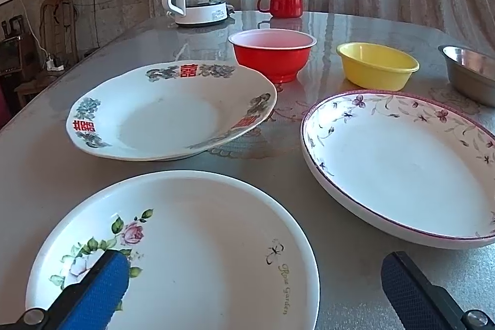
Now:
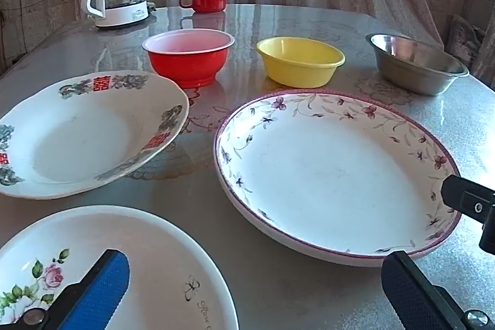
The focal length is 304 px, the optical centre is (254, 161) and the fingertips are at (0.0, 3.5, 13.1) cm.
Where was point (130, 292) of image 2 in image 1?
[210, 252]
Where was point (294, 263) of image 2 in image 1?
[371, 240]
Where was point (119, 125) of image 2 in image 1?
[205, 108]
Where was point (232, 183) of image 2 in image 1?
[317, 165]
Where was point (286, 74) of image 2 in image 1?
[364, 76]
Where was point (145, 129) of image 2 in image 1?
[233, 112]
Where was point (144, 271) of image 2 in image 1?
[229, 233]
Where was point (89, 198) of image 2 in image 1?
[173, 169]
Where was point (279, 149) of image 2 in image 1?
[359, 142]
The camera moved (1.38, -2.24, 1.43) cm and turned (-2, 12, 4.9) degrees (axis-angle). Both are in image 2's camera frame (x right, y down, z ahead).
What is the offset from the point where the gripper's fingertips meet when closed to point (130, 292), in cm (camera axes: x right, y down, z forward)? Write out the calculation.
Match in image 1: (210, 252)
Lens distortion: too large to triangulate
Depth ~ 14.8 cm
Right of the camera ~ -6.9 cm
Down from the camera ~ 7.3 cm
From the fingertips = (right, down, depth) - fingertips = (-6.9, 7.3, 14.8) - (0.0, 3.5, 13.1) = (-6.9, 3.8, 1.7) cm
If I closed now, would that point be between the fingertips? no
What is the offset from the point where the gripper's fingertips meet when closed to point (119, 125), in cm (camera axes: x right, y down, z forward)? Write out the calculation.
Match in image 1: (205, 108)
Lens distortion: too large to triangulate
Depth ~ 27.6 cm
Right of the camera ~ -13.2 cm
Down from the camera ~ -3.6 cm
From the fingertips = (right, down, depth) - fingertips = (-13.2, -3.6, 27.6) - (0.0, 3.5, 13.1) = (-13.2, -7.1, 14.5) cm
If I closed now, would that point be between the fingertips? no
